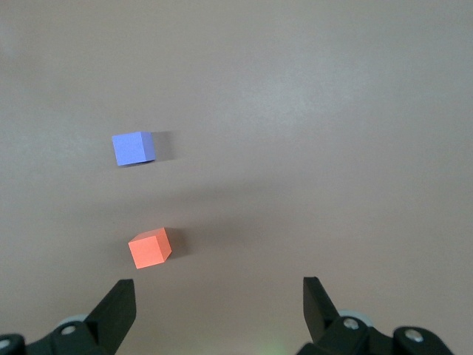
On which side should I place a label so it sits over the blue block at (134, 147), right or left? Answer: Left
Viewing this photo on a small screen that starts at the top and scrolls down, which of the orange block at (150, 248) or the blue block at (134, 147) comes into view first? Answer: The blue block
